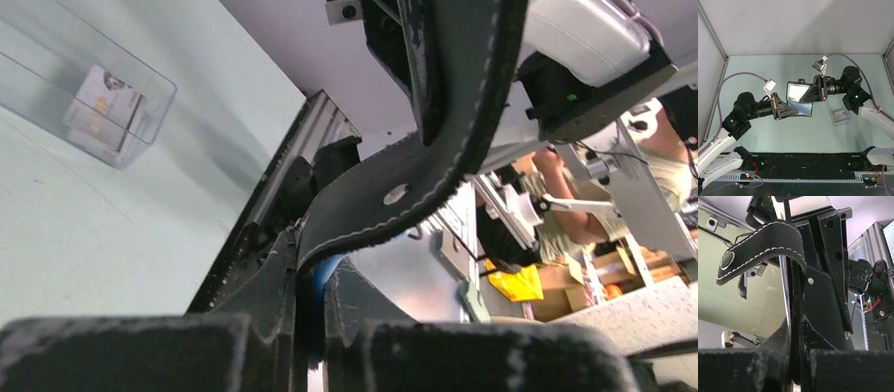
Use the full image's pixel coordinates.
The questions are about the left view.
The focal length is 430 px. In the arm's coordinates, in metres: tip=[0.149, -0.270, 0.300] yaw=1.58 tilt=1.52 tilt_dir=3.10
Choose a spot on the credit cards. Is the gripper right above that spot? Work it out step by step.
Credit cards: at (106, 109)
Where the gripper would land: (39, 376)
Offset right in the picture ≈ -0.032 m (measured parallel to the ground, though from here the point appears right of the landing spot)
Offset up in the picture ≈ 0.250 m
Picture right, in the arm's axes = (cos(yaw), sin(yaw)) = (cos(1.58), sin(1.58)) = (-0.009, 1.000)
Picture up, in the arm's axes = (-sin(yaw), cos(yaw)) = (-1.000, -0.009)
Move = offset right × picture right + offset up × picture up = -0.032 × (-0.009, 1.000) + 0.250 × (-1.000, -0.009) = (-0.250, -0.034) m
Target = tip + move = (0.149, -0.270) + (-0.250, -0.034) = (-0.101, -0.304) m
Distance to move = √((-0.250)² + (-0.034)²) = 0.252 m
Lined up (within 0.02 m)? 0.252 ≥ 0.02, so no
